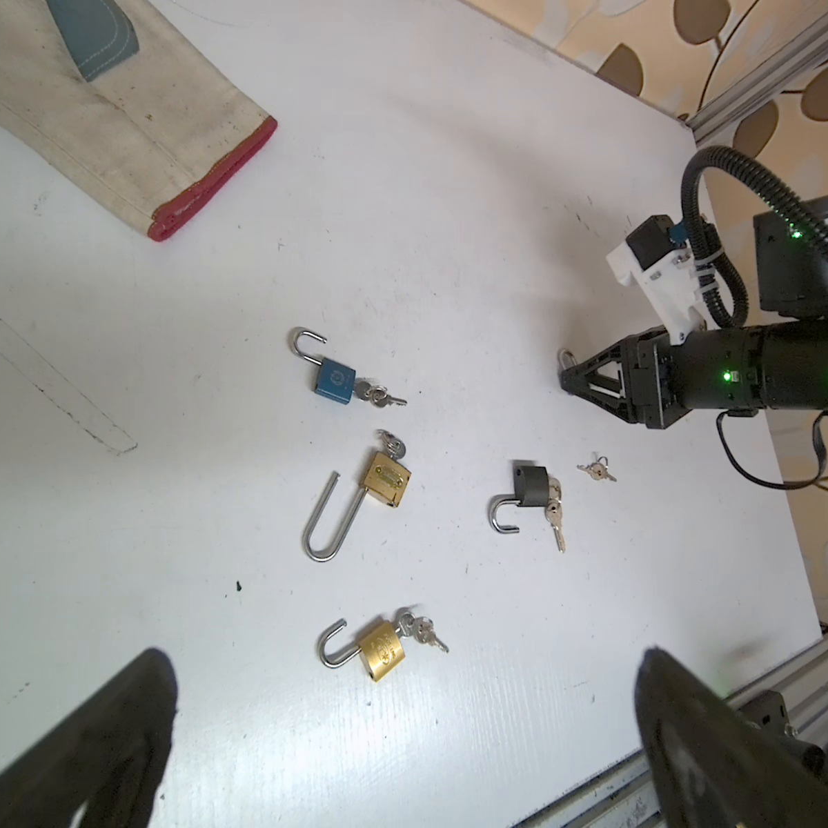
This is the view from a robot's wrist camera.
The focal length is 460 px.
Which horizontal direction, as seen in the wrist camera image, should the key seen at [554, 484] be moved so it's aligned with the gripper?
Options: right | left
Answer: left
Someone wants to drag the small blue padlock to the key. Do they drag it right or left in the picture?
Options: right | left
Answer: right
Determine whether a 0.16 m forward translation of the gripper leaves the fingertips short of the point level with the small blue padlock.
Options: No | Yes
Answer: Yes
